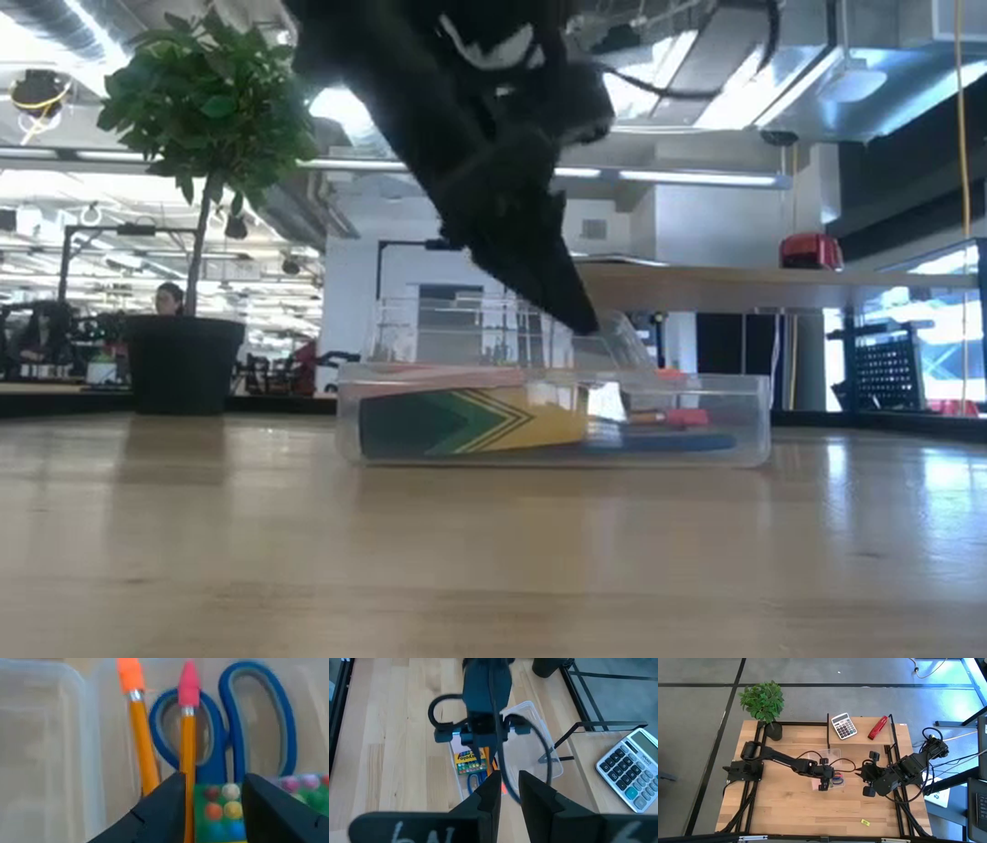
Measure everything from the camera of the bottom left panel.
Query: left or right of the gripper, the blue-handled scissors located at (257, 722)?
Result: right
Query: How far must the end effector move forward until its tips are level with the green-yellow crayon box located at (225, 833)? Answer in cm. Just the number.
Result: 1
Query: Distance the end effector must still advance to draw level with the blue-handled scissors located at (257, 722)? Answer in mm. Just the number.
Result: 75
